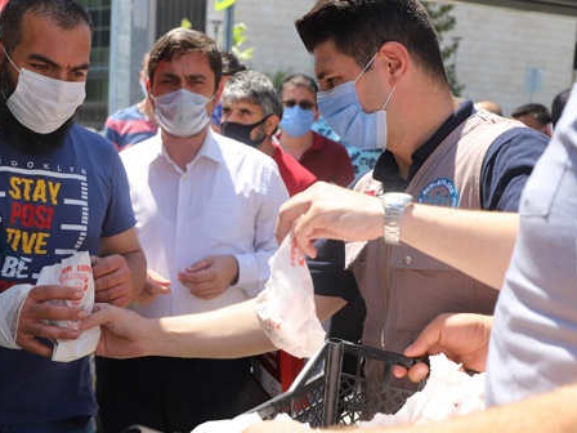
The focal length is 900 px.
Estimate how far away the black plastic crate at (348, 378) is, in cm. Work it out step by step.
Edges: (246, 411), (426, 359)
Real span ≈ 40.4 cm
Span in the image = √((426 − 246)² + (411 − 359)²) = 187 px
Depth = focal length × real span ÷ span in the image = 900 × 40.4 ÷ 187 = 194.4 cm
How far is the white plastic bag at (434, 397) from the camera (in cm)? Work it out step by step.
Edges: (357, 423), (484, 395)
Real span ≈ 24.5 cm
Span in the image = √((484 − 357)² + (423 − 395)²) = 130 px
Depth = focal length × real span ÷ span in the image = 900 × 24.5 ÷ 130 = 169.6 cm
